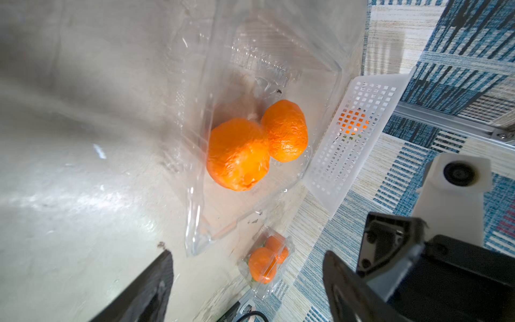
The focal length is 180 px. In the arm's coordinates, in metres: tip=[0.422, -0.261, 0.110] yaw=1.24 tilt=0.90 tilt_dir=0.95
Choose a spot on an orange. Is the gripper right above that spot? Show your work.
Orange: at (283, 121)
Spot straight below the gripper: (161, 177)
Offset right in the picture ≈ 0.096 m
Offset up in the picture ≈ 0.019 m
Picture right, in the arm's axes = (cos(yaw), sin(yaw)) = (cos(1.24), sin(1.24)) = (0.325, 0.946)
Picture up, in the arm's axes = (-sin(yaw), cos(yaw)) = (-0.946, 0.325)
Move = offset right · picture right + offset up · picture up = 0.096 · (0.325, 0.946) + 0.019 · (-0.946, 0.325) = (0.013, 0.097) m
Goal = tip + move = (0.422, -0.261) + (0.013, 0.097) = (0.435, -0.164) m
Length of the move = √(0.013² + 0.097²) = 0.098 m
Lined up (within 0.02 m)? 0.098 ≥ 0.02, so no
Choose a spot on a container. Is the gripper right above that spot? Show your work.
Container: at (269, 239)
Spot straight below the gripper: (161, 177)
Offset right in the picture ≈ 0.162 m
Offset up in the picture ≈ -0.323 m
Picture right, in the arm's axes = (cos(yaw), sin(yaw)) = (cos(1.24), sin(1.24)) = (0.325, 0.946)
Picture up, in the arm's axes = (-sin(yaw), cos(yaw)) = (-0.946, 0.325)
Move = offset right · picture right + offset up · picture up = 0.162 · (0.325, 0.946) + (-0.323) · (-0.946, 0.325) = (0.358, 0.048) m
Goal = tip + move = (0.422, -0.261) + (0.358, 0.048) = (0.780, -0.213) m
Length of the move = √(0.358² + 0.048²) = 0.361 m
Lined up (within 0.02 m)? 0.361 ≥ 0.02, so no
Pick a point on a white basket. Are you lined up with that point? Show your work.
White basket: at (374, 93)
Spot straight below the gripper: (161, 177)
Offset right in the picture ≈ 0.434 m
Offset up in the picture ≈ -0.052 m, after correcting for the viewing angle (in raw pixels, the point is above the landing spot)
Picture right, in the arm's axes = (cos(yaw), sin(yaw)) = (cos(1.24), sin(1.24)) = (0.325, 0.946)
Picture up, in the arm's axes = (-sin(yaw), cos(yaw)) = (-0.946, 0.325)
Move = offset right · picture right + offset up · picture up = 0.434 · (0.325, 0.946) + (-0.052) · (-0.946, 0.325) = (0.190, 0.394) m
Goal = tip + move = (0.422, -0.261) + (0.190, 0.394) = (0.612, 0.133) m
Length of the move = √(0.190² + 0.394²) = 0.437 m
Lined up (within 0.02 m)? 0.437 ≥ 0.02, so no
